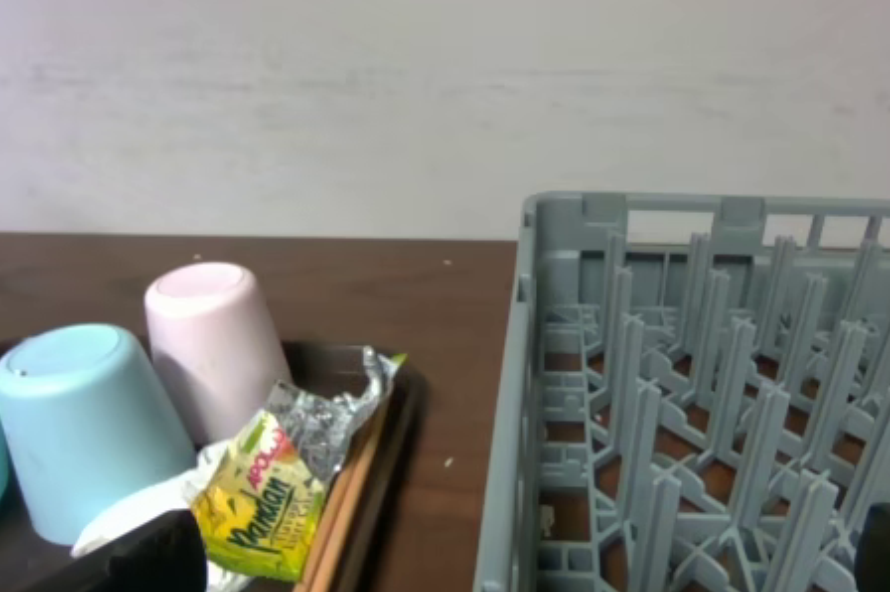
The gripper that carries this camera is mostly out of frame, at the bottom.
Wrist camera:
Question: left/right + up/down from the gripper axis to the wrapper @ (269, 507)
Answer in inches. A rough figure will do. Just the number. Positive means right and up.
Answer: -5, -5

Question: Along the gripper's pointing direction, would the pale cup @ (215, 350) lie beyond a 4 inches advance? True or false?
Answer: true

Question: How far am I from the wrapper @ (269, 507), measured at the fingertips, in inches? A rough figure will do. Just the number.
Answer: 10

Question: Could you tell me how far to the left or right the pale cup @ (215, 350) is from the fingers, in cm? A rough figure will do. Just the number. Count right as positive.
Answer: -17

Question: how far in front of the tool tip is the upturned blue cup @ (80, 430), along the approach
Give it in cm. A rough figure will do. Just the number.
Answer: 16

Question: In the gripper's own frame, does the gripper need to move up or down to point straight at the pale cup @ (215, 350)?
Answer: down

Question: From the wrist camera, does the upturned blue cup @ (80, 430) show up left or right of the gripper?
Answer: left

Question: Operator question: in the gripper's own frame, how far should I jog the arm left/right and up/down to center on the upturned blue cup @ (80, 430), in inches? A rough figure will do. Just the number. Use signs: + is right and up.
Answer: -8, -3

